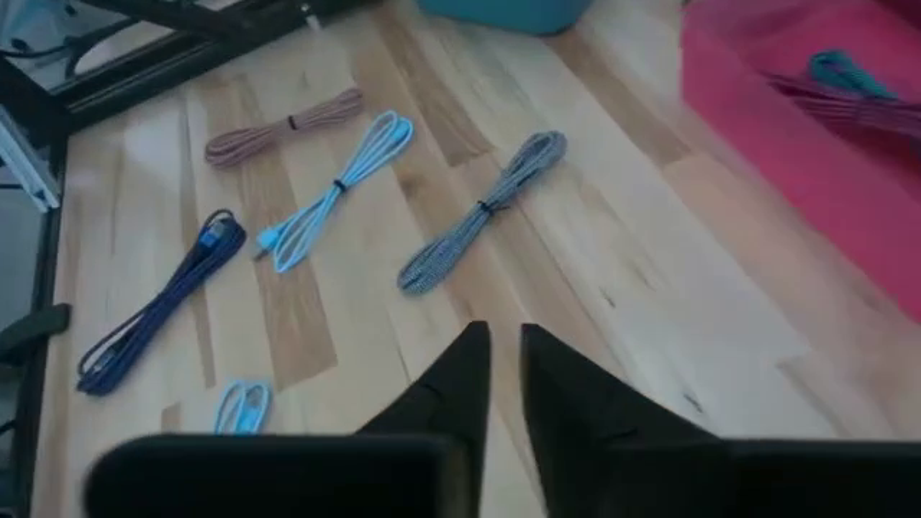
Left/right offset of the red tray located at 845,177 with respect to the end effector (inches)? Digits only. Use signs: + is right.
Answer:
7.6
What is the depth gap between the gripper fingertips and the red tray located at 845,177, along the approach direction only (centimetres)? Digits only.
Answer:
15.1
